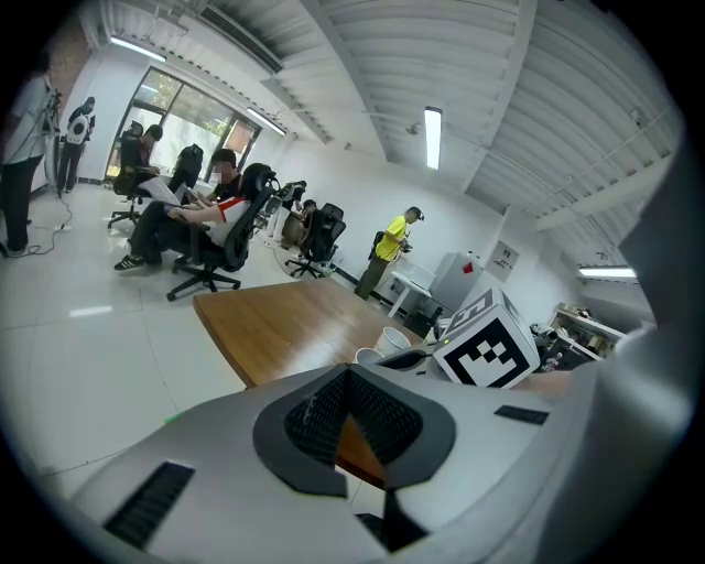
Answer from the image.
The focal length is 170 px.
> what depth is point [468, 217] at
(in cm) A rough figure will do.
Roughly 278 cm.
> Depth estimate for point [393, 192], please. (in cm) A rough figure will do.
It's 328 cm away.
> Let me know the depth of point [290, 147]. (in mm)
I'd estimate 4206 mm.
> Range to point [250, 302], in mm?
Roughly 366 mm from the viewpoint.
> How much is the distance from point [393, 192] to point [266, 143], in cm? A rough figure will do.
Roughly 403 cm.
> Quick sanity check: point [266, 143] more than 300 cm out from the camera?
Yes
